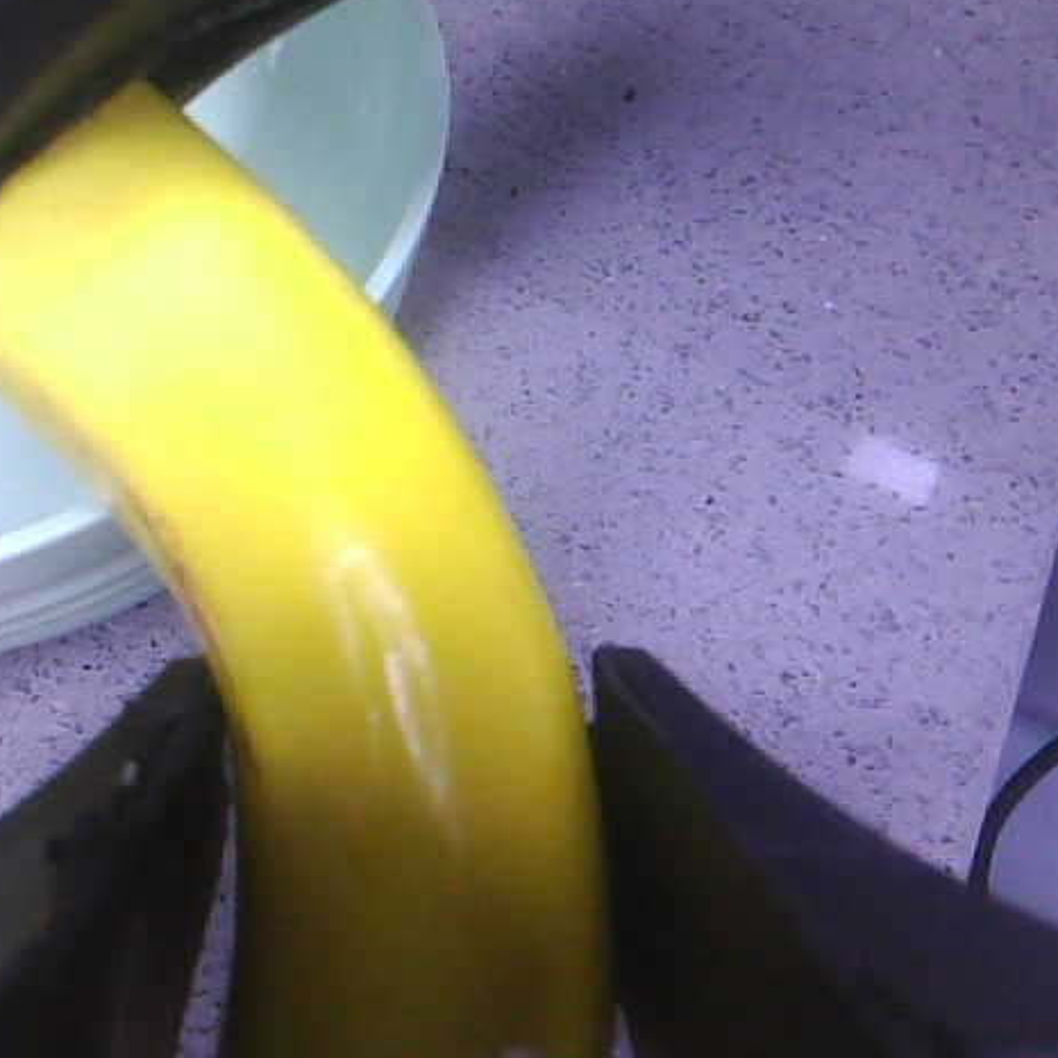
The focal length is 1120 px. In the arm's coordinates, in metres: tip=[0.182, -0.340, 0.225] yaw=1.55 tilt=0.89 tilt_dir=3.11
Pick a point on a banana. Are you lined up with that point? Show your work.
Banana: at (132, 291)
Where the gripper would land if it went straight down: (399, 786)
Offset right in the image ≈ -0.026 m
Offset up in the image ≈ 0.033 m
Image right, in the arm's axes = (cos(yaw), sin(yaw)) = (cos(1.55), sin(1.55)) = (0.021, 1.000)
Image up, in the arm's axes = (-sin(yaw), cos(yaw)) = (-1.000, 0.021)
Move = offset right × image right + offset up × image up = -0.026 × (0.021, 1.000) + 0.033 × (-1.000, 0.021) = (-0.034, -0.025) m
Goal = tip + move = (0.182, -0.340) + (-0.034, -0.025) = (0.148, -0.365) m
Distance to move = √((-0.034)² + (-0.025)²) = 0.042 m
Lined up (within 0.02 m)? 0.042 ≥ 0.02, so no
